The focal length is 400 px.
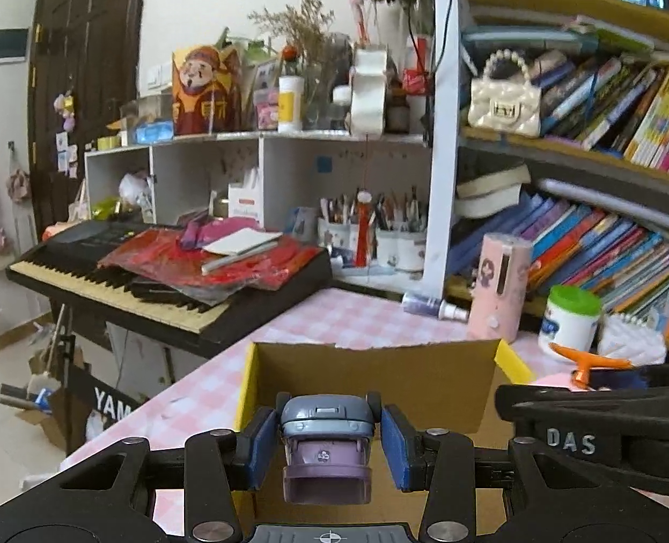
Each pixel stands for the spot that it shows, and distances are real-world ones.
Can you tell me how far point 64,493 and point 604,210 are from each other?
0.79m

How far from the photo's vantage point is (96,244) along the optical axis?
934mm

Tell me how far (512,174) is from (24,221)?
98.22 inches

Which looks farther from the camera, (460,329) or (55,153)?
(55,153)

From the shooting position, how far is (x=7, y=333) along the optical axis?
1.81 metres

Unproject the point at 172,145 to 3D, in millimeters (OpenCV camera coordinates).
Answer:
(-466, -377, 1064)

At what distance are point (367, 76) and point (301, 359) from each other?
47.5cm

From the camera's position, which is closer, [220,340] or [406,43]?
[220,340]

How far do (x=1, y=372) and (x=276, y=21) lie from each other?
2.16 meters

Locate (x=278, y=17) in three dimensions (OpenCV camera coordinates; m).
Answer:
(-0.122, -0.568, 0.757)

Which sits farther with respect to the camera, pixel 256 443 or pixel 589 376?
pixel 589 376

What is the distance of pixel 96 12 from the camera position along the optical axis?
1319 mm

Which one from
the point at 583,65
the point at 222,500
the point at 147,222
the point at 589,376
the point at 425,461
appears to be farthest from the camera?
the point at 147,222

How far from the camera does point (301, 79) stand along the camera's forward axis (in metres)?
0.80

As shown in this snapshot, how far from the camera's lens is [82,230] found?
3.467 feet

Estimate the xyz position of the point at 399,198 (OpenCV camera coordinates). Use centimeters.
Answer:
(15.7, -17.9, 95.9)

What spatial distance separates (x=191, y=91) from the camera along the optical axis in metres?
0.84

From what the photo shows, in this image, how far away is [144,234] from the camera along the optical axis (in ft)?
3.00

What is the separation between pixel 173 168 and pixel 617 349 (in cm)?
115.8

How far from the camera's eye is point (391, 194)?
915 mm

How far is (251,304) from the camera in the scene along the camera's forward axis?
628 millimetres

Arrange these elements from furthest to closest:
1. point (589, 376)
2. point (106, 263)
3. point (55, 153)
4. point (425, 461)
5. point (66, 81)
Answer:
point (55, 153) > point (66, 81) > point (106, 263) > point (589, 376) > point (425, 461)

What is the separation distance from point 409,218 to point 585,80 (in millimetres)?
499
